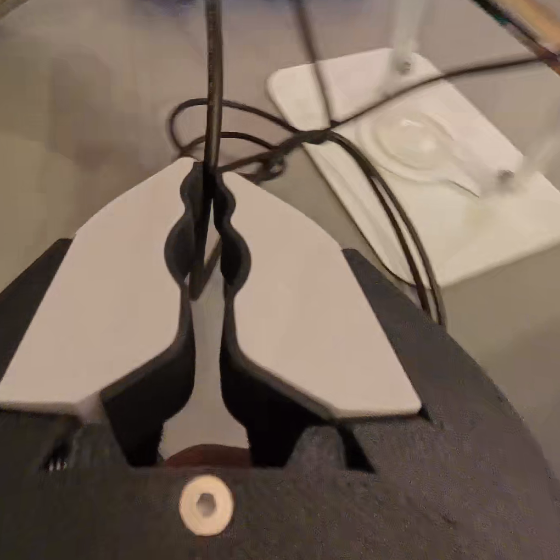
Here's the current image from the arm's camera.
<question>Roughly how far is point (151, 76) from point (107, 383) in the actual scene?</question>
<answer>Around 13.9 inches</answer>
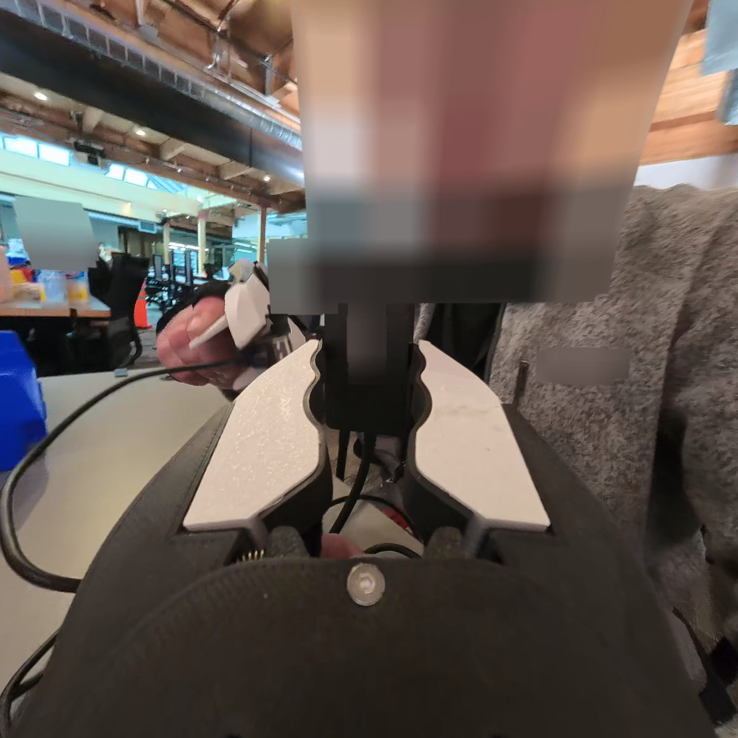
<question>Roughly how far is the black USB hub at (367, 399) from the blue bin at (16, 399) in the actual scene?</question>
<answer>Around 14.4 inches</answer>
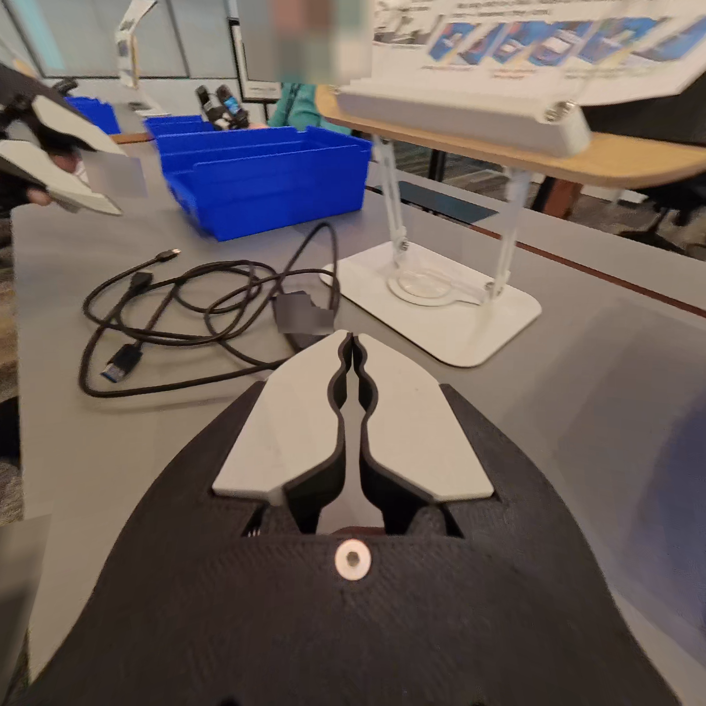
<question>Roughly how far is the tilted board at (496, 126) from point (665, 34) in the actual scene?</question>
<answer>Around 3.2 inches</answer>
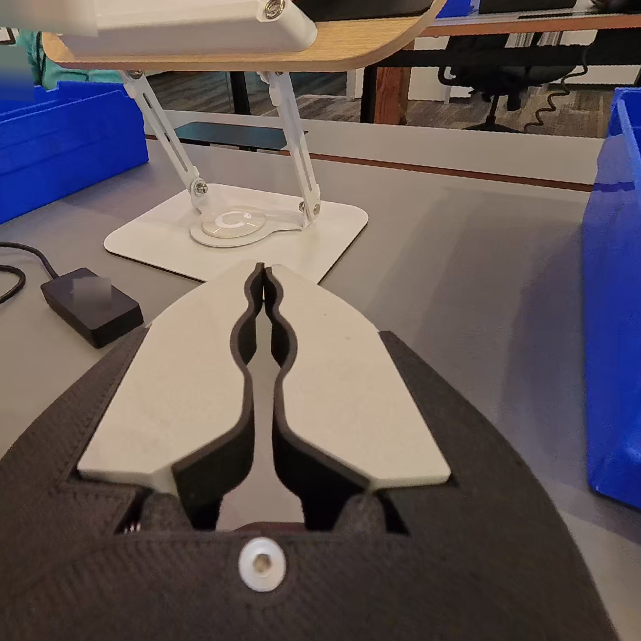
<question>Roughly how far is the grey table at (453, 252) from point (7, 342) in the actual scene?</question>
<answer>Around 13.8 inches</answer>
